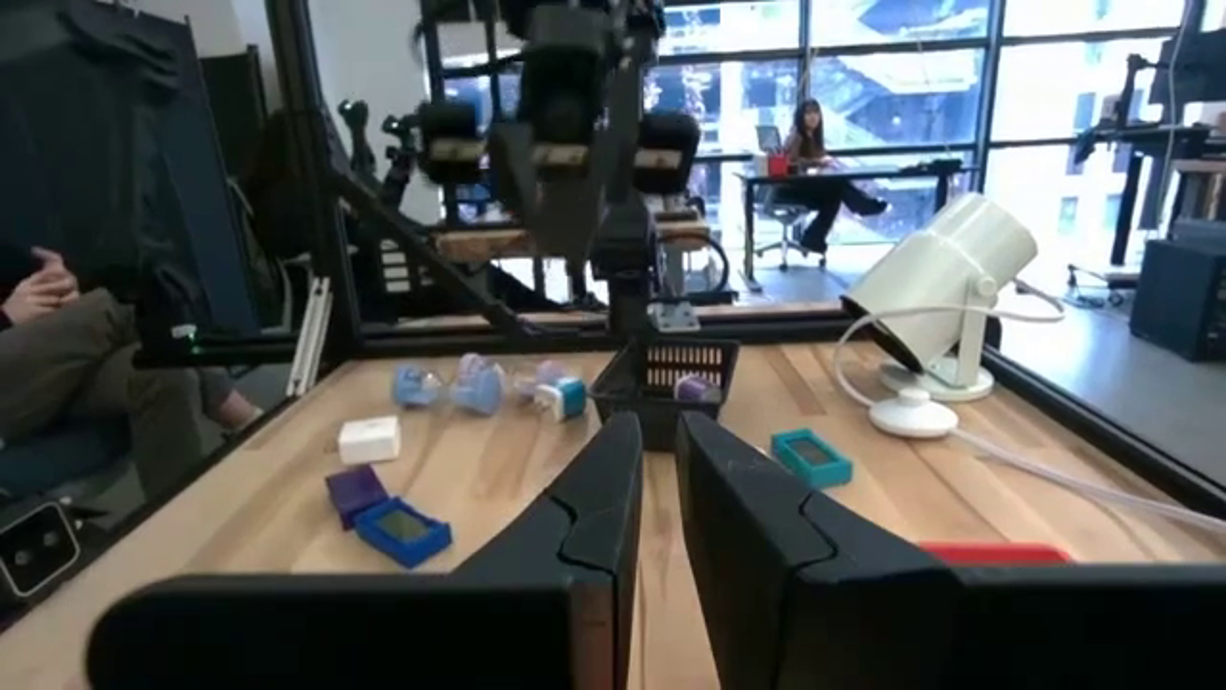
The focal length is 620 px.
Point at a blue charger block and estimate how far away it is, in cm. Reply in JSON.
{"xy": [801, 451], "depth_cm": 47.6}
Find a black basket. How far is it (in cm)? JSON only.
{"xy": [654, 374], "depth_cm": 65.0}
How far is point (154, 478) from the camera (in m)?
1.415
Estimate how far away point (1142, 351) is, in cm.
281.1
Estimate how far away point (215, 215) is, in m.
3.257
